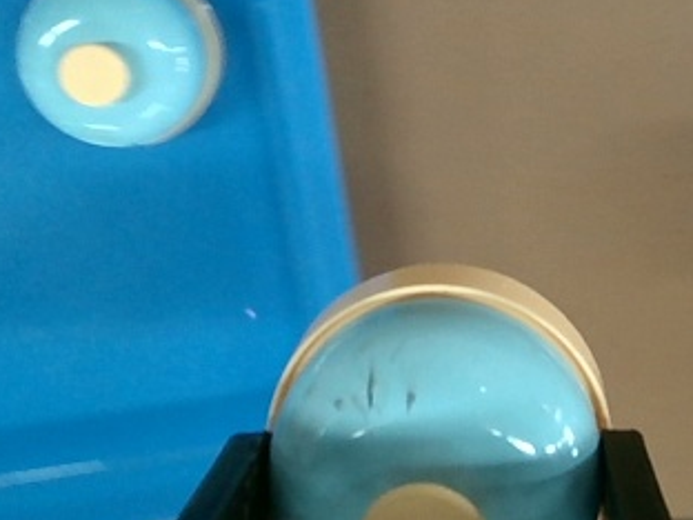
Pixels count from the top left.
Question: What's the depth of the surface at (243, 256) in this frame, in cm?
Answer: ~34.5 cm

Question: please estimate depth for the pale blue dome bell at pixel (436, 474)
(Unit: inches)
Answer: ~5.3 in

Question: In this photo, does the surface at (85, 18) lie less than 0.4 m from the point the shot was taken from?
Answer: Yep

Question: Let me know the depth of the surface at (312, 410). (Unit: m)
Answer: ~0.144 m

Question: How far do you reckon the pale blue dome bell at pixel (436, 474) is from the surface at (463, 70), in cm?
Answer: ~20.7 cm

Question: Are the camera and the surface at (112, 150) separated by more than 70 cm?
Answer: Nope

